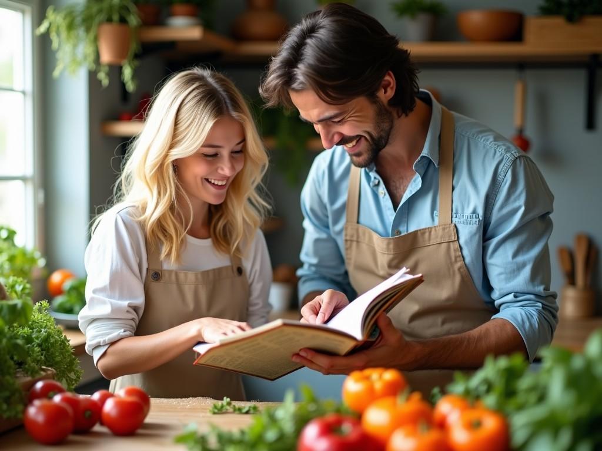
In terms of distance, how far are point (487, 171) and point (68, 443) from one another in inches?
46.0

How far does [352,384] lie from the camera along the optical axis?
1.10 m

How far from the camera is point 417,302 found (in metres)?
1.90

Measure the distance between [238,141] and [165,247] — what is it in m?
0.33

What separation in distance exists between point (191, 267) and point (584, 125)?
2.37m

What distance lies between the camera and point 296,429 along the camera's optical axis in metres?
0.98

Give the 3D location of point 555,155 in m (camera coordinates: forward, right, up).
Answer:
(3.50, 1.23, 0.34)

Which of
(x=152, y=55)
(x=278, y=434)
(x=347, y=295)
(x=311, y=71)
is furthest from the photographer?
(x=152, y=55)

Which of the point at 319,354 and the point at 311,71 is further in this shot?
the point at 311,71

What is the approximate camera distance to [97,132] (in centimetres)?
292

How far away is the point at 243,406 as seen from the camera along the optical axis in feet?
4.45

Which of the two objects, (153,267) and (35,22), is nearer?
(153,267)

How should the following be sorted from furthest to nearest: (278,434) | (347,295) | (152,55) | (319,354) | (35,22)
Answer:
(152,55) > (35,22) > (347,295) > (319,354) > (278,434)

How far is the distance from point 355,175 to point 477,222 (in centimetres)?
39

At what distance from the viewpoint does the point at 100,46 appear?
2.75 m

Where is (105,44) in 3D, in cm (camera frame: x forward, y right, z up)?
(274, -74, 69)

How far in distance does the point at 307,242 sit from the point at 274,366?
66 cm

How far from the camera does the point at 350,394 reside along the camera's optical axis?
1.10m

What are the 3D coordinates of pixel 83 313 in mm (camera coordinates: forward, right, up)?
(1706, -515, -208)

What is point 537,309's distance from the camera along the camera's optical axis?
1.76 m

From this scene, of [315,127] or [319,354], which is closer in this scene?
[319,354]

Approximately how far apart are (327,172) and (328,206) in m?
0.10

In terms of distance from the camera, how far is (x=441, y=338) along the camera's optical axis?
5.58 feet
